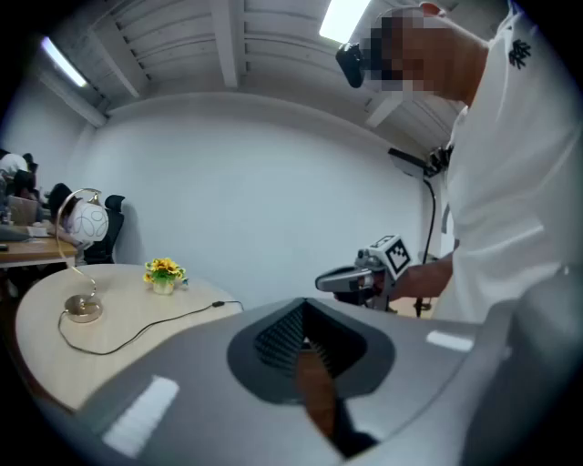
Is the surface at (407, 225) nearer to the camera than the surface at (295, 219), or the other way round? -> the surface at (295, 219)
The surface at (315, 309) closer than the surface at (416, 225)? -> yes
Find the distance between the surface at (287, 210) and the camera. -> 1.21 metres
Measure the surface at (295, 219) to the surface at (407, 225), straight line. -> 1.42 metres
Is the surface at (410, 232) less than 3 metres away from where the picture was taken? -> yes
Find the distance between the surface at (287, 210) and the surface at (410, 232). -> 1.56 metres
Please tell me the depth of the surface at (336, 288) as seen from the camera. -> 0.23 metres
